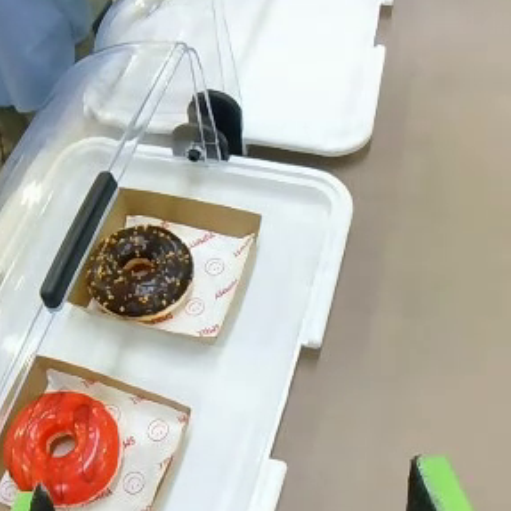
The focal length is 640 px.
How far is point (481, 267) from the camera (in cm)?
54.6
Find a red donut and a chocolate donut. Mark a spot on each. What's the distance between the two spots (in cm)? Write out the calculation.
Red donut: pixel (73, 476), depth ≈ 46.1 cm
Chocolate donut: pixel (141, 271), depth ≈ 55.5 cm
Gap in the image plane ≈ 16.1 cm
Depth gap = 55.5 - 46.1 = 9.4 cm
Distance = sqrt(gap in the image plane^2 + depth gap^2) = sqrt(16.1^2 + 9.4^2) = 18.6 cm
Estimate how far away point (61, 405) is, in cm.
49.3
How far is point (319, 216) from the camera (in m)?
0.58
